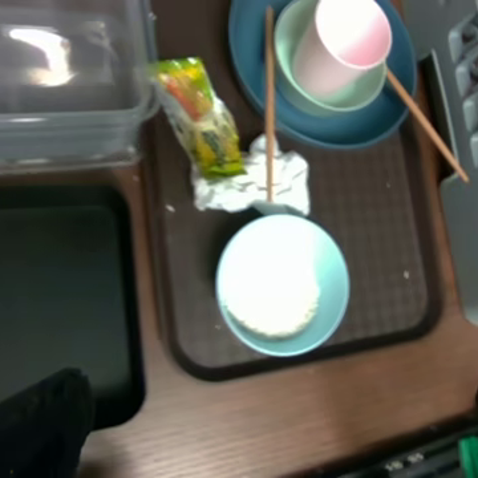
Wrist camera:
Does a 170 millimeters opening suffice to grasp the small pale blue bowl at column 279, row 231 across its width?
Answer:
yes
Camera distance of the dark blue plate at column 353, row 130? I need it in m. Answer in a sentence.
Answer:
The distance from the camera to the dark blue plate at column 353, row 130 is 0.438 meters.
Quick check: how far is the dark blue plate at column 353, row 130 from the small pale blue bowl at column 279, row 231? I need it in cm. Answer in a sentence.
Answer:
Going straight from the dark blue plate at column 353, row 130 to the small pale blue bowl at column 279, row 231 covers 13.6 centimeters.
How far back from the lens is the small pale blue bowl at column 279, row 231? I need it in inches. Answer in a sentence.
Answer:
Relative to the camera, the small pale blue bowl at column 279, row 231 sits at a depth of 15.4 inches.
